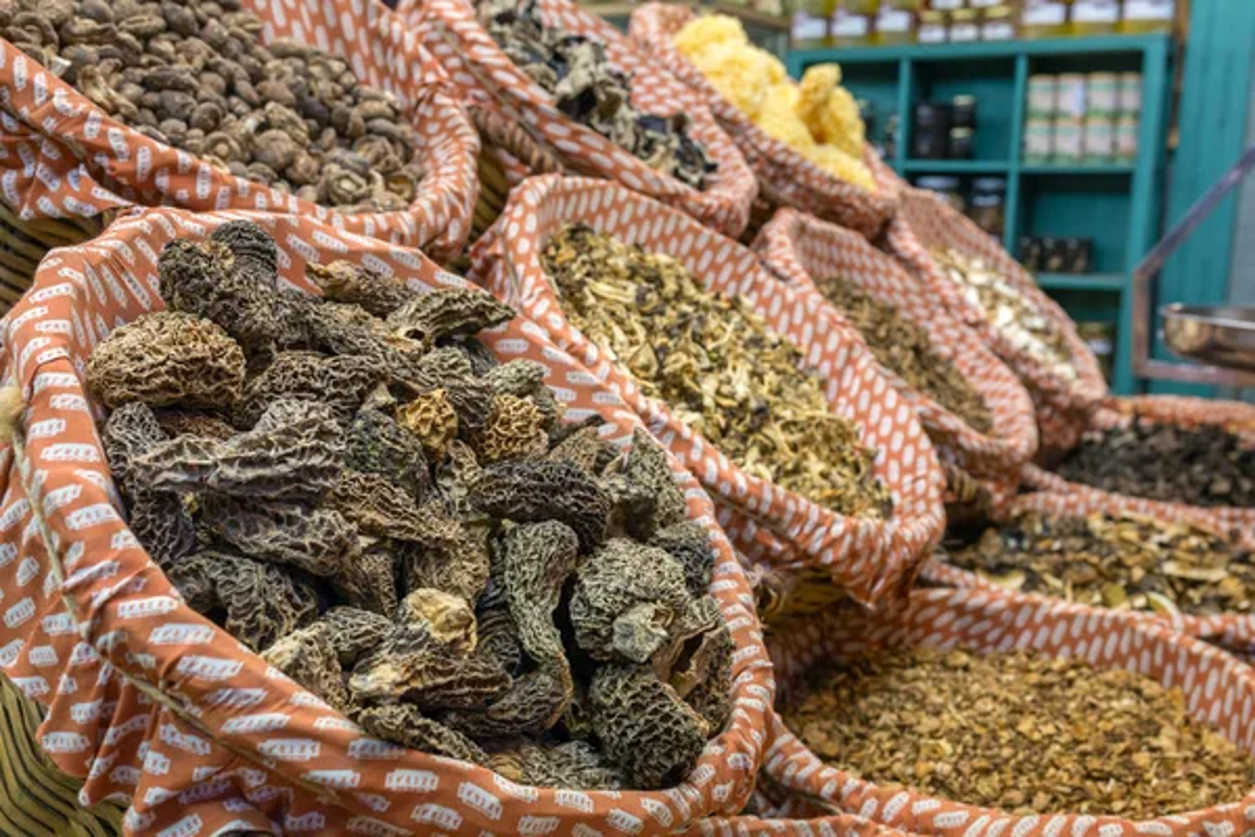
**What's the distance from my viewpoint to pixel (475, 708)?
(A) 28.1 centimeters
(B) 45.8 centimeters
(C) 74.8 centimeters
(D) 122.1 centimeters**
C

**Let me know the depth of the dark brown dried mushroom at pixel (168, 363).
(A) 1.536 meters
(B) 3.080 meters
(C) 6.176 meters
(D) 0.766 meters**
D

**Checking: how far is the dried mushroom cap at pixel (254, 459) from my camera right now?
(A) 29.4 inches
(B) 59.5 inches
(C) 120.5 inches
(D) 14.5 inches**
A

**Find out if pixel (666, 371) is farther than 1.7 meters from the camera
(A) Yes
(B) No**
B

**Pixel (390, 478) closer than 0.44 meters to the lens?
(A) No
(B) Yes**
A

